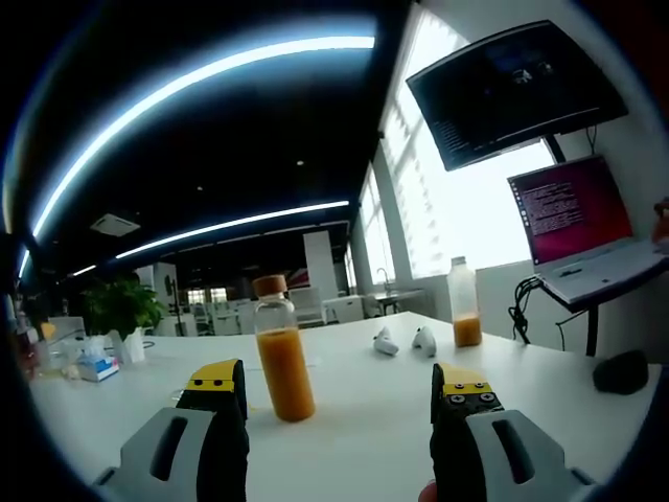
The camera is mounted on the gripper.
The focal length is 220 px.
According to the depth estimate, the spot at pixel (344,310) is 10.0 ft from the camera.
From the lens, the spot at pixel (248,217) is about 13.4 ft away.
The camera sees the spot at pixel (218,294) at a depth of 14.4 ft.
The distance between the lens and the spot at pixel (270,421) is 0.9 ft.
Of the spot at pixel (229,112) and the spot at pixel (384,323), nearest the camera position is the spot at pixel (384,323).
